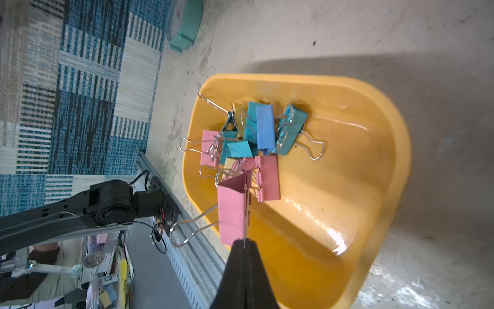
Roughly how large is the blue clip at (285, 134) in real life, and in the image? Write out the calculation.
Physical size: about 5.2 cm
Edge pixels: (276, 153), (298, 108)
Apparent size = sqrt((298 - 276)^2 + (153 - 108)^2) = 50 px
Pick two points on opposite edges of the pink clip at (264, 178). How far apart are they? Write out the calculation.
Physical size: about 2.8 cm
Edge pixels: (256, 179), (278, 177)
Apparent size = sqrt((278 - 256)^2 + (179 - 177)^2) = 22 px
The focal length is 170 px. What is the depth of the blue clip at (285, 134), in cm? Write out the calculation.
Depth = focal length * physical size / apparent size = 170 * 5.2 / 50 = 17.7 cm
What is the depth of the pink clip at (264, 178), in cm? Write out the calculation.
Depth = focal length * physical size / apparent size = 170 * 2.8 / 22 = 21.6 cm
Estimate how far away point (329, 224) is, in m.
0.169
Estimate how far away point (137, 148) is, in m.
0.698
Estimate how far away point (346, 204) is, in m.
0.161
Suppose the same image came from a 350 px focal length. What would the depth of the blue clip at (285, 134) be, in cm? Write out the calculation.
Depth = focal length * physical size / apparent size = 350 * 5.2 / 50 = 36.4 cm
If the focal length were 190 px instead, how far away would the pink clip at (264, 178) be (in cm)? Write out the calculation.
Depth = focal length * physical size / apparent size = 190 * 2.8 / 22 = 24.2 cm
